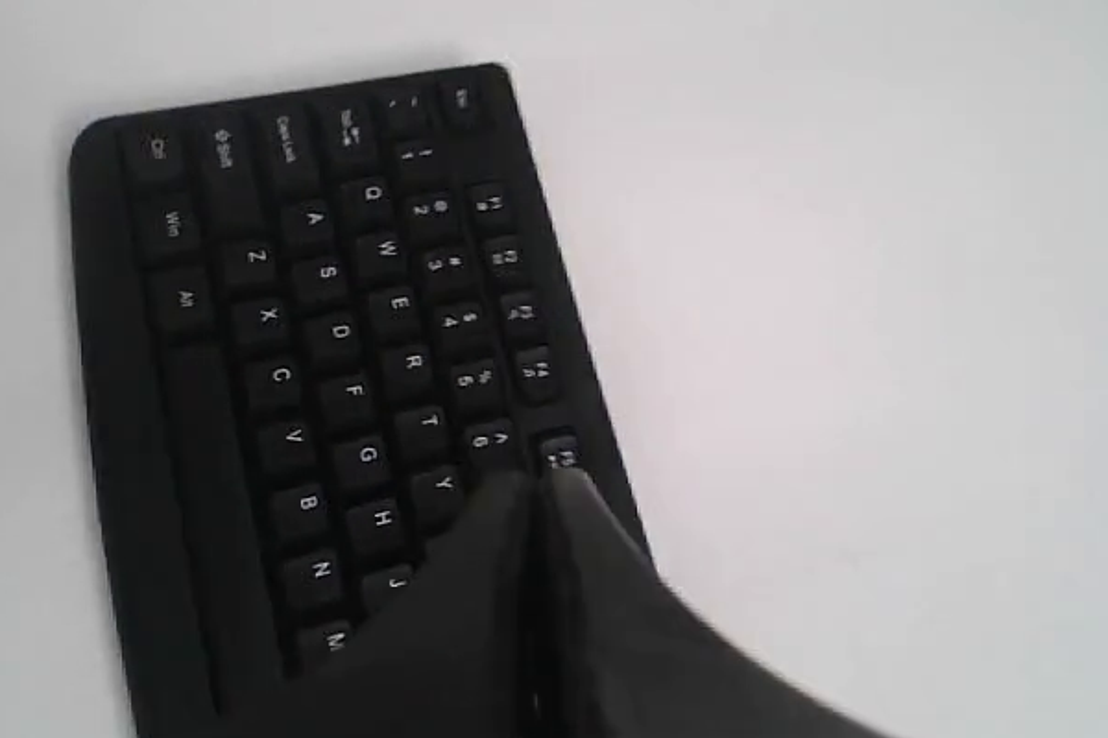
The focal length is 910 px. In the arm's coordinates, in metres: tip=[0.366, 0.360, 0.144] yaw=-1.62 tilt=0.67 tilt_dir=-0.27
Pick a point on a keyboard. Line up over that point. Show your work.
Keyboard: pixel (331, 333)
Where the gripper would land: (420, 593)
Gap right in the picture: about -0.032 m
Gap up in the picture: about 0.073 m
Picture right, in the arm's axes = (cos(yaw), sin(yaw)) = (cos(-1.62), sin(-1.62)) = (-0.049, -0.999)
Picture up, in the arm's axes = (-sin(yaw), cos(yaw)) = (0.999, -0.049)
Move = gap right * picture right + gap up * picture up = -0.032 * (-0.049, -0.999) + 0.073 * (0.999, -0.049) = (0.074, 0.028) m
Goal = tip + move = (0.366, 0.360) + (0.074, 0.028) = (0.440, 0.388) m
Distance to move = sqrt(0.074^2 + 0.028^2) = 0.079 m
Lined up to begin with (within 0.02 m)? 0.079 >= 0.02, so no
